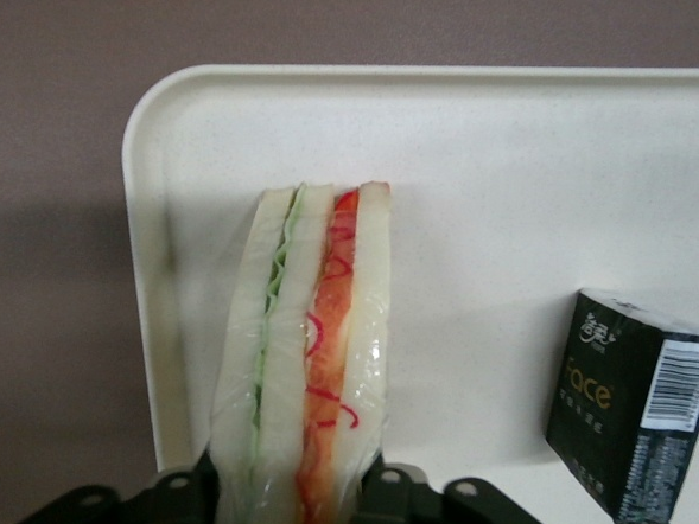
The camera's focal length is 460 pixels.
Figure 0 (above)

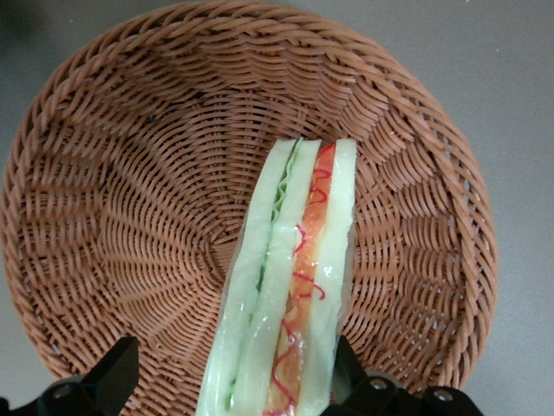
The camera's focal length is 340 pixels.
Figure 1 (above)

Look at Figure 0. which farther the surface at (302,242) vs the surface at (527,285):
the surface at (527,285)
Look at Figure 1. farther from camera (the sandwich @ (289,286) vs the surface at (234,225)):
the surface at (234,225)
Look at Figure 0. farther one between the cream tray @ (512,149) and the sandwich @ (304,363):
the cream tray
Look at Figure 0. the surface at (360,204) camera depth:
16cm
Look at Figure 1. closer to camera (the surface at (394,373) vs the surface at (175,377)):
the surface at (394,373)
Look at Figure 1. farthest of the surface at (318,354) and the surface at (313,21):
the surface at (313,21)
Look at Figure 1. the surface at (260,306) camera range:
14cm
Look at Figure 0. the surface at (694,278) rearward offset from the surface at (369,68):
3cm
